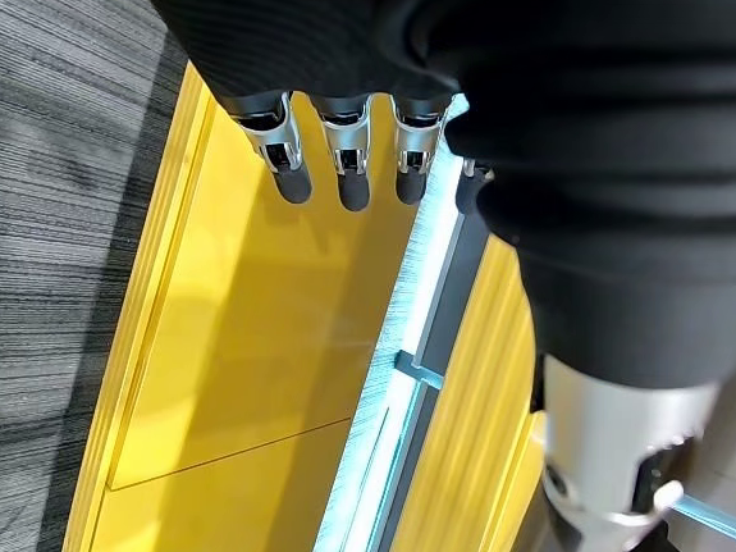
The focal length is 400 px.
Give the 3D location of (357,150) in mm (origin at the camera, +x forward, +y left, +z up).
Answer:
(138, 3, 43)

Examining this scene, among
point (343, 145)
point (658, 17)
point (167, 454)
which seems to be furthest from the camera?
point (167, 454)

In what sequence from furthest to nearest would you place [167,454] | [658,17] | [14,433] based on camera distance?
1. [14,433]
2. [167,454]
3. [658,17]

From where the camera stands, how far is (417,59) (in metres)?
0.06

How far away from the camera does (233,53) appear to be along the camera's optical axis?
0.07m

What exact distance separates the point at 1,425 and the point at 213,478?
247 millimetres

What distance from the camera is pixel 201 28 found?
0.07 m

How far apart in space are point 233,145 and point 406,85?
0.875 feet

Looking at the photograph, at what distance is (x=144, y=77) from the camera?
0.50 m

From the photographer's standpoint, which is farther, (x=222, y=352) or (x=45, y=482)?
(x=45, y=482)

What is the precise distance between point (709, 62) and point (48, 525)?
2.315 ft

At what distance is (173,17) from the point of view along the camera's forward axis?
0.07m

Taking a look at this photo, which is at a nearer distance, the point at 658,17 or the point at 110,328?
the point at 658,17

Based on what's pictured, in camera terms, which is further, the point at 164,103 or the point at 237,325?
the point at 164,103

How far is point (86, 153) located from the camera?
465 millimetres

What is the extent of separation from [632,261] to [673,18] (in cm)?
2.4

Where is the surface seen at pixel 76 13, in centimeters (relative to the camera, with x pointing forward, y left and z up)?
(43.5, 30.9, 27.8)

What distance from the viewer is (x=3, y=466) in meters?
0.44

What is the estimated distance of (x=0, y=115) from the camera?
0.40 meters

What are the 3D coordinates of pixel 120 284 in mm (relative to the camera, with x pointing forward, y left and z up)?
(519, 316, -12)

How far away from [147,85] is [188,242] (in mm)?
325

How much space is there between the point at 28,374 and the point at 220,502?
0.26 metres

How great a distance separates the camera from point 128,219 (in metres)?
0.51
